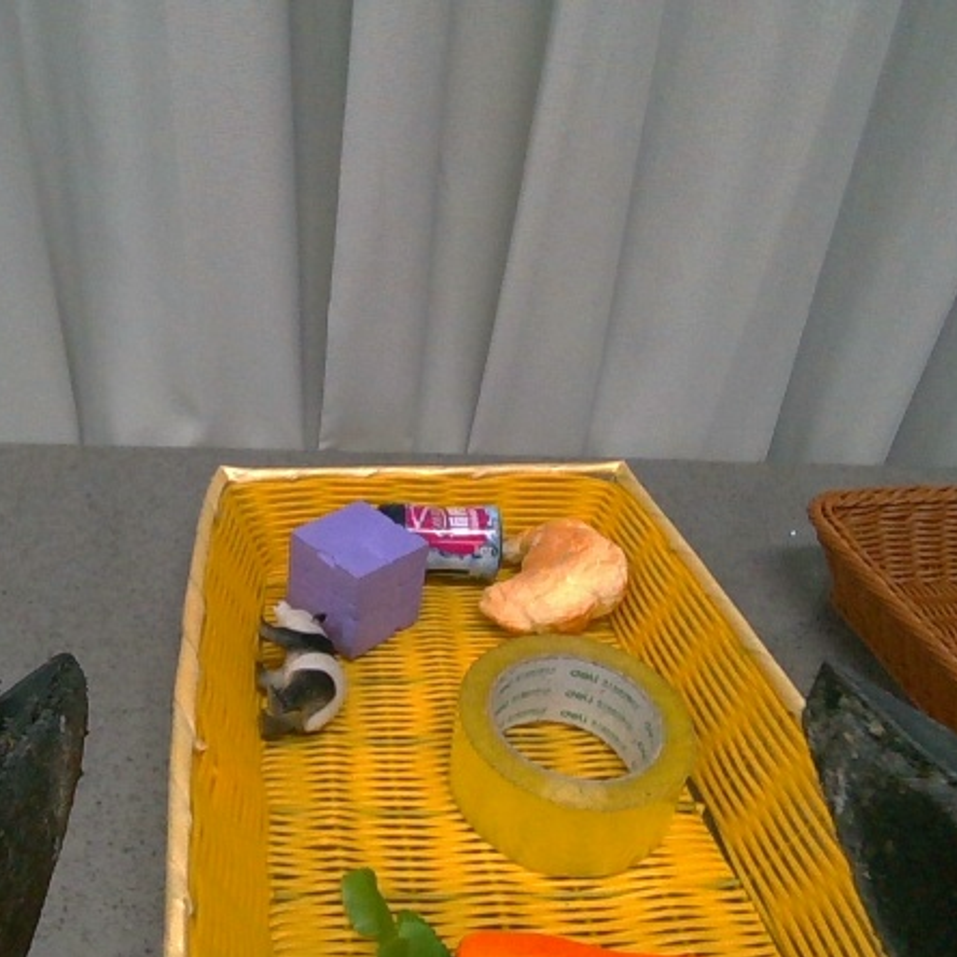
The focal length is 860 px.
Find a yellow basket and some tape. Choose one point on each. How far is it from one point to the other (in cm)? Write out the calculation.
Yellow basket: at (744, 884), depth ≈ 38.7 cm
Tape: at (563, 824), depth ≈ 36.7 cm
Gap in the image plane ≈ 9.4 cm
Depth gap = 38.7 - 36.7 = 2.0 cm
Distance = √(gap in the image plane² + depth gap²) = √(9.4² + 2.0²) = 9.6 cm
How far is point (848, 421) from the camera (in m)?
0.74
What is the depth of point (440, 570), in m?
0.55
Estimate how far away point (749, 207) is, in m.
0.63
